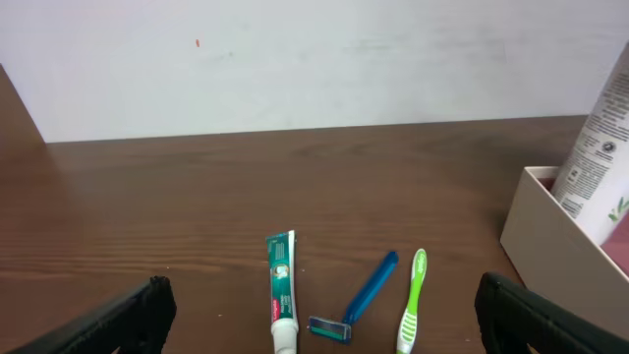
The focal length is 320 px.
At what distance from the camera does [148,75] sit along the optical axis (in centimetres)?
55.9

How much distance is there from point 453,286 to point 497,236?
96 mm

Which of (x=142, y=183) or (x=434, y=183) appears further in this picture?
(x=142, y=183)

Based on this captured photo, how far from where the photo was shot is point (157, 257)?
346 mm

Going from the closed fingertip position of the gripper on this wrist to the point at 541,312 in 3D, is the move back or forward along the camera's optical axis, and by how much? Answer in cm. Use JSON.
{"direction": "back", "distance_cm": 2.5}

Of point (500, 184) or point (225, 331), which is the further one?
point (500, 184)

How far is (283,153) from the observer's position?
53.4cm

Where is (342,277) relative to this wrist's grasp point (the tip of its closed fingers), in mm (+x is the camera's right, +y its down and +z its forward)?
(26, 63, 214)

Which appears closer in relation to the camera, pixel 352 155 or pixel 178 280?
pixel 178 280

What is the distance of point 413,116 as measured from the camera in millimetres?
604

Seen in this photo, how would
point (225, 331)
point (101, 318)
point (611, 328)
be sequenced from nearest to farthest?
point (101, 318), point (611, 328), point (225, 331)

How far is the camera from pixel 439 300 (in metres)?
0.28

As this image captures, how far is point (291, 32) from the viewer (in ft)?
1.71

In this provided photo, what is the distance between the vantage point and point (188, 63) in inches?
21.58

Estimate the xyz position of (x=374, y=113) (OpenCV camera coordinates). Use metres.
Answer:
(0.109, -0.121, 0.600)

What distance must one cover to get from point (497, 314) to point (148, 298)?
0.299 feet

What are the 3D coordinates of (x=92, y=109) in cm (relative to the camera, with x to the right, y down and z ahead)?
(-42.1, -12.8, 59.3)

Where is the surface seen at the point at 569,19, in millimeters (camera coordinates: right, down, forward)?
(408, -257, 511)

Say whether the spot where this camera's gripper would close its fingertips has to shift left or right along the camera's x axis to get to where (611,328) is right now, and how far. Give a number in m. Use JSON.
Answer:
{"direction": "right", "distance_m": 0.178}

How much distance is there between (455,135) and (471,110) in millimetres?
78

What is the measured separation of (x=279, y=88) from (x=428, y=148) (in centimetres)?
28.0

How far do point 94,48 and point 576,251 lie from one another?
692mm

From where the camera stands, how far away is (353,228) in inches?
14.49

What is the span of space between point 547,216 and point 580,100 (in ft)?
1.61

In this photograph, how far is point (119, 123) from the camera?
608 mm

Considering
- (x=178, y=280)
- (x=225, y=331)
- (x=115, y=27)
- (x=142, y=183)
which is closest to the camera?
(x=225, y=331)

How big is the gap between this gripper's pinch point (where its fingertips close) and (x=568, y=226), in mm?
222
